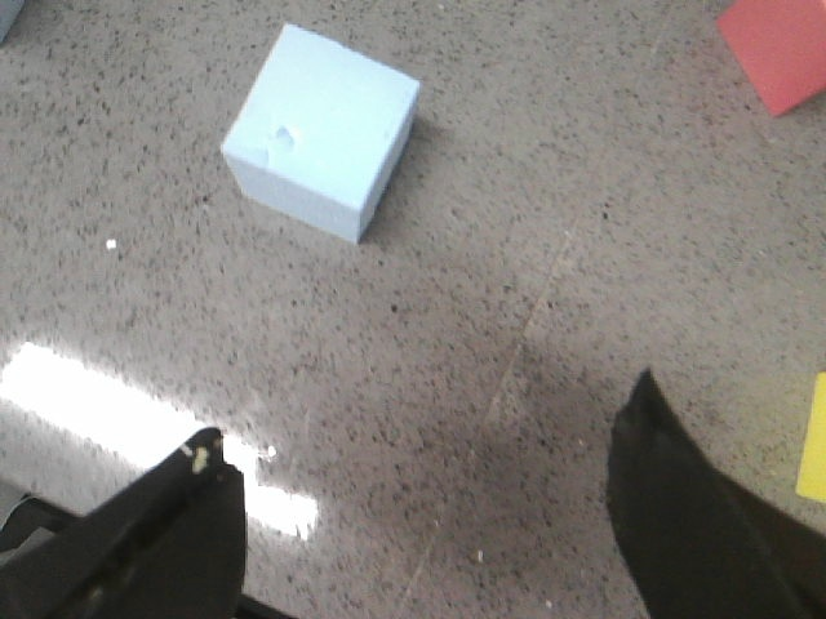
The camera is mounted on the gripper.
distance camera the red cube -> 31.5 centimeters
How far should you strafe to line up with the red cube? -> right by 17.6 centimeters
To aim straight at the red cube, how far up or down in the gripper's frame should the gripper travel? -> up by 7.9 centimeters
